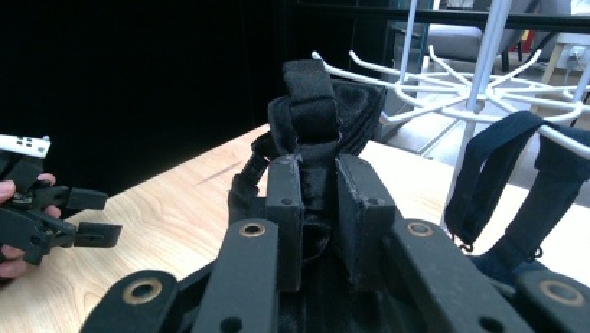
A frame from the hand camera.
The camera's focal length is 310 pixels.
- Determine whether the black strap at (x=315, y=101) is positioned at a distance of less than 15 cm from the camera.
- yes
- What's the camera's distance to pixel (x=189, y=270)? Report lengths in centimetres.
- around 33.6 cm
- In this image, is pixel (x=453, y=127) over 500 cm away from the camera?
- no
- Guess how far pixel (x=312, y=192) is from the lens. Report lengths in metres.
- around 0.102 m
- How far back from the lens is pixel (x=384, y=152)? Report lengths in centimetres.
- around 53.9 cm
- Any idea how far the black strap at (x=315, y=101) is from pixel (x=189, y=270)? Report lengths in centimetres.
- around 29.1 cm
